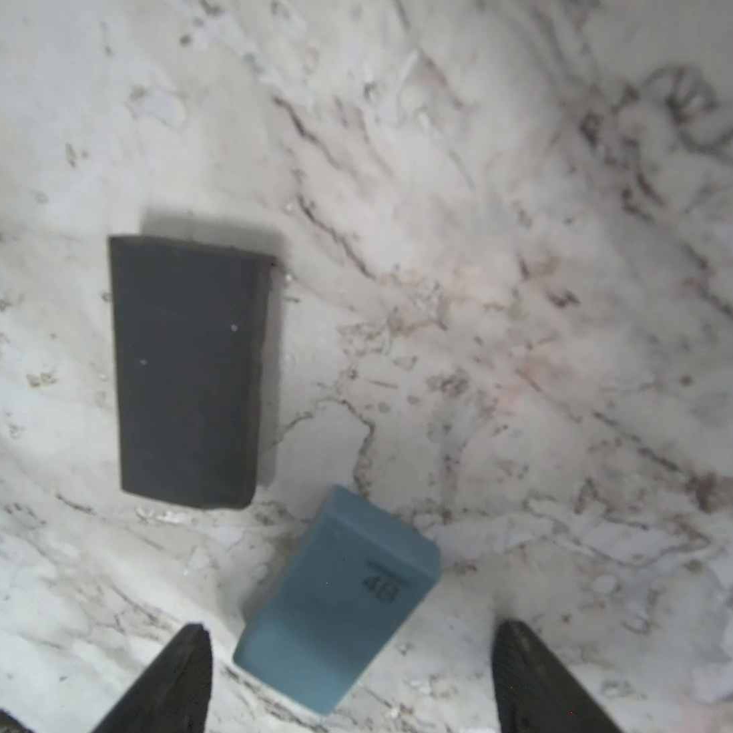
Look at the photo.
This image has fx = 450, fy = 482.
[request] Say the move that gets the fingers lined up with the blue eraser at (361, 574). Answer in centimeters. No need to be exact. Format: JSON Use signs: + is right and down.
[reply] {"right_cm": 0, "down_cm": -2}
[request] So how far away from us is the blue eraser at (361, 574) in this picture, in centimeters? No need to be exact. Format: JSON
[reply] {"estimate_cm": 8}
